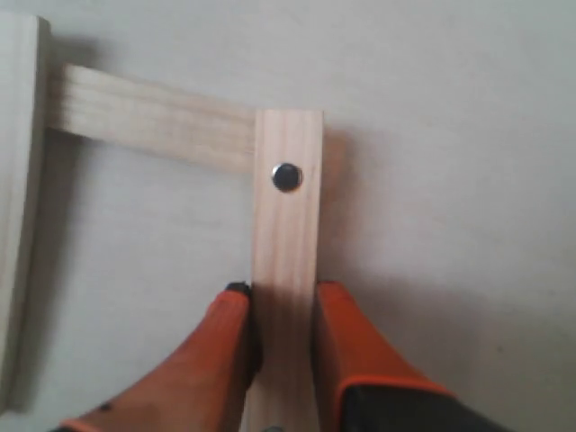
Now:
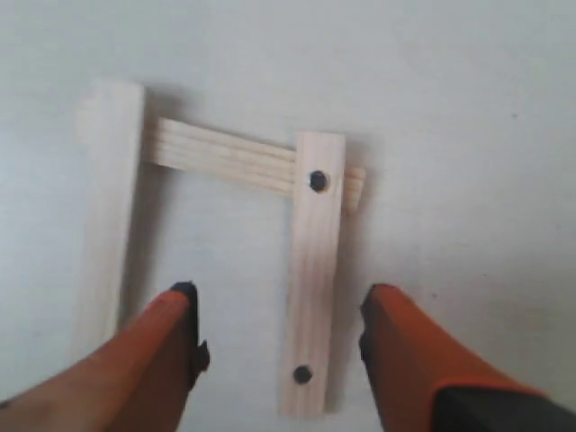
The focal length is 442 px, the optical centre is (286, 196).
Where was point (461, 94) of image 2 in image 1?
[575, 101]
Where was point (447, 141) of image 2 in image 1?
[547, 158]
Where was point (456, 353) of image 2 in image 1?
on the gripper
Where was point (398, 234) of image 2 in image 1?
[463, 263]
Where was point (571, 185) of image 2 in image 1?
out of view
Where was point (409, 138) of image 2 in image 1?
[500, 144]
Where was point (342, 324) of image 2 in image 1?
hidden
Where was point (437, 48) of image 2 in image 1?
[558, 37]
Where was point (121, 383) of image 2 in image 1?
on the gripper
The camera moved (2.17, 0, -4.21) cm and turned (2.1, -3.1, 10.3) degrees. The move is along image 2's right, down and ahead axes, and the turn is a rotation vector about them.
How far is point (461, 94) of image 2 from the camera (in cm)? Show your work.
Match in image 1: (575, 101)
Lens distortion: small
Corrected for the turn = (575, 101) rotated by (-2.1, 3.1, -10.3) degrees = (586, 61)
Parallax in x = 586 - 461 = 125 px
Pixels from centre = 586 - 286 = 300 px
Depth = (focal length * move right - pixels from centre * move ahead) / parallax = (442 * 2.17 - 300 * (-4.21)) / 125 = (959.14 - (-1263)) / 125 = 2222.14 / 125 = 17.8 cm
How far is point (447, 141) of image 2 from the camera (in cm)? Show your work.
Match in image 1: (547, 158)
Lens distortion: small
Corrected for the turn = (547, 158) rotated by (-2.1, 3.1, -10.3) degrees = (569, 124)
Parallax in x = 569 - 447 = 122 px
Pixels from centre = 569 - 286 = 283 px
Depth = (focal length * move right - pixels from centre * move ahead) / parallax = (442 * 2.17 - 283 * (-4.21)) / 122 = (959.14 - (-1191.43)) / 122 = 2150.57 / 122 = 17.6 cm
